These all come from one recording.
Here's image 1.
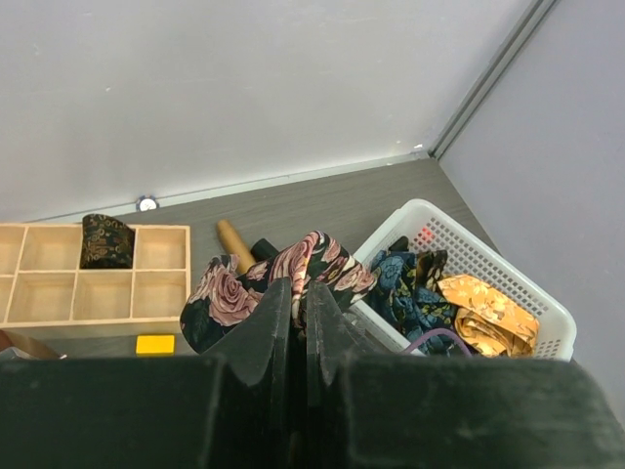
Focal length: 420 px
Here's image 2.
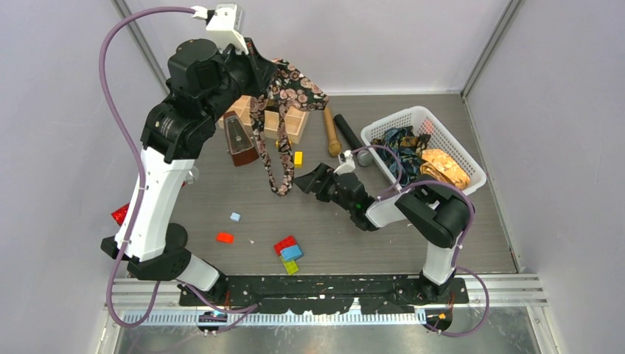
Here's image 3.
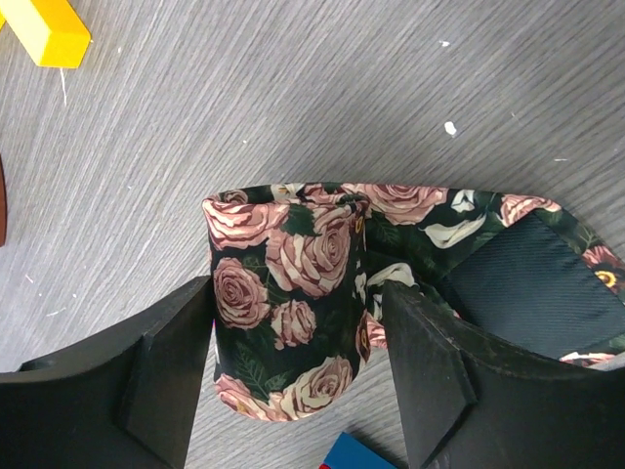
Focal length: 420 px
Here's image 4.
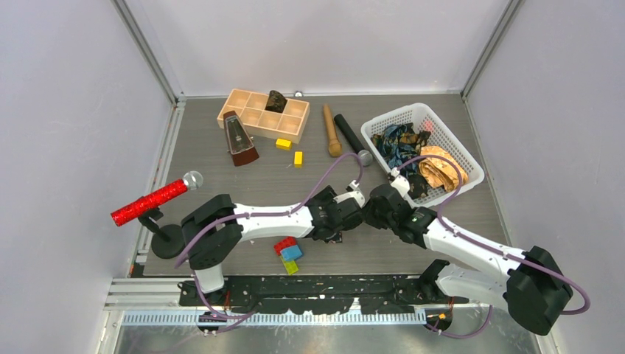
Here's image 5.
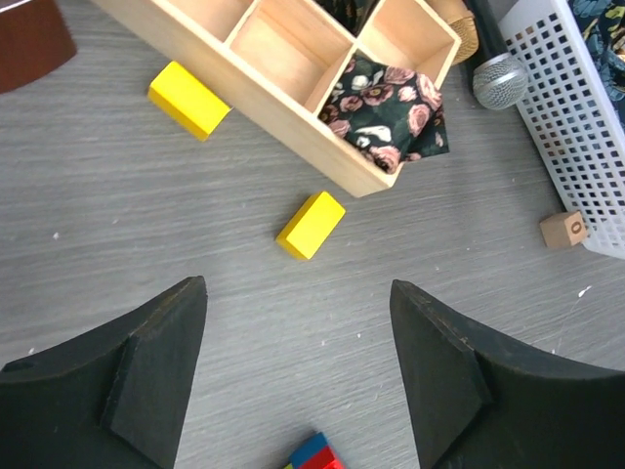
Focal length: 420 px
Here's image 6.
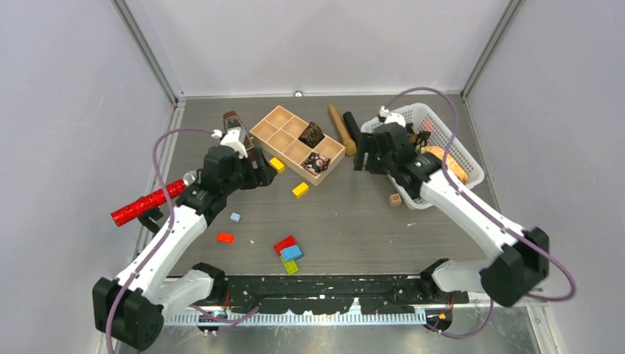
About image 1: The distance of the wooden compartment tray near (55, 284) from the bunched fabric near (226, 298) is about 53.2 cm.
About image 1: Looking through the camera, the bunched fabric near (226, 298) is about 17.8 cm away.
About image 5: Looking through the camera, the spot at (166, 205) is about 30.0 cm away.
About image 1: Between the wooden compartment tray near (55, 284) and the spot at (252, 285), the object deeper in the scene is the wooden compartment tray near (55, 284).
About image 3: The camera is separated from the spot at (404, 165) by 16.8 cm.
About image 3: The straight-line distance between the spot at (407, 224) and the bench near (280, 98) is 7.9 cm.
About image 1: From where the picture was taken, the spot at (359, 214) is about 84.5 cm away.
